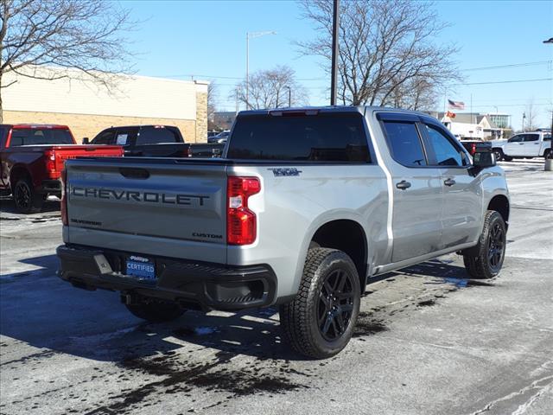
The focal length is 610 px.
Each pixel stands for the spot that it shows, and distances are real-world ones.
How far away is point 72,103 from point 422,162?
120ft

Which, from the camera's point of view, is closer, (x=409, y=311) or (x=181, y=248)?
(x=181, y=248)

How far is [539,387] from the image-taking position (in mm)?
4133

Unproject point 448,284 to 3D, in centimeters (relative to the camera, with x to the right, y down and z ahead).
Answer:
(201, 90, 711)

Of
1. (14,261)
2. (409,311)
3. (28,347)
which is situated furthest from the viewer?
(14,261)

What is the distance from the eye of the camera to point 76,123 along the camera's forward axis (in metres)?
39.2

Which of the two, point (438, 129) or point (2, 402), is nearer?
point (2, 402)

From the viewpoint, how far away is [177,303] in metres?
4.22

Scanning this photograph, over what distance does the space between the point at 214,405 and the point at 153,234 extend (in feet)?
4.07

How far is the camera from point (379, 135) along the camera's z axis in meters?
5.48

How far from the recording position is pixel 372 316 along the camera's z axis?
5863 millimetres

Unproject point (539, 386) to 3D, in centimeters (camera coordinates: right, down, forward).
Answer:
(179, 122, 416)

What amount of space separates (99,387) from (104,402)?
26 centimetres

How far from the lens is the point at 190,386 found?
4207mm

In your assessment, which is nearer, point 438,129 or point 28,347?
point 28,347

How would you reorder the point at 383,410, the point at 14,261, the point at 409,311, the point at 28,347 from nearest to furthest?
the point at 383,410
the point at 28,347
the point at 409,311
the point at 14,261

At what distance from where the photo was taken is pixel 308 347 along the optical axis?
4465 mm

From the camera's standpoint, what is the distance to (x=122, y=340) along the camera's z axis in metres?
5.22

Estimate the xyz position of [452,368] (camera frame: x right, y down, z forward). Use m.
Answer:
(1.30, 1.19, 4.49)

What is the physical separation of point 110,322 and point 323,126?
2.70 meters

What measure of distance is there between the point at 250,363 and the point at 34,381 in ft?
5.08

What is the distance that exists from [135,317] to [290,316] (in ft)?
6.83

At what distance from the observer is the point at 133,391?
4.14m
